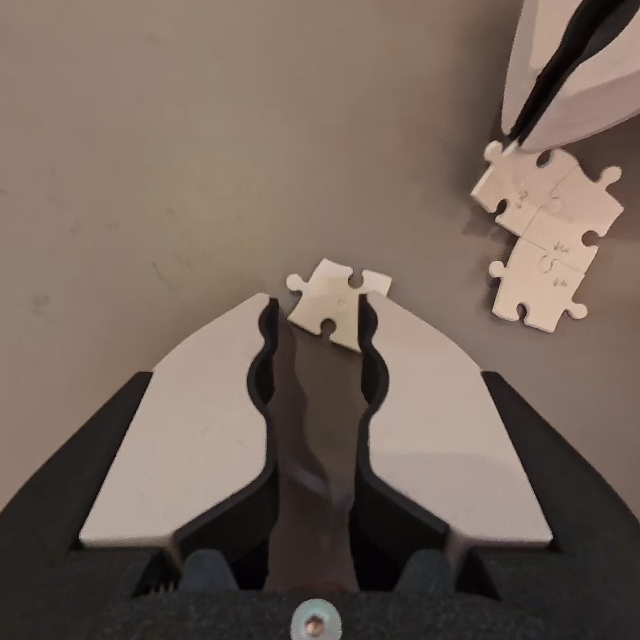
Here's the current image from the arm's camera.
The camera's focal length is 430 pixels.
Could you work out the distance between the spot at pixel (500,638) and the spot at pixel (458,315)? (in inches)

Roughly 4.5in

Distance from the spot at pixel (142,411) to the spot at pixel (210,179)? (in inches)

Roughly 3.8in

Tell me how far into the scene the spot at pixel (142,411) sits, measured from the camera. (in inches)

Roughly 3.3in

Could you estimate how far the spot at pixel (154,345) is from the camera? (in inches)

Roughly 5.7in

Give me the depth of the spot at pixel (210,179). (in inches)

Roughly 6.0in

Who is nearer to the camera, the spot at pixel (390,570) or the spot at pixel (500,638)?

The spot at pixel (500,638)

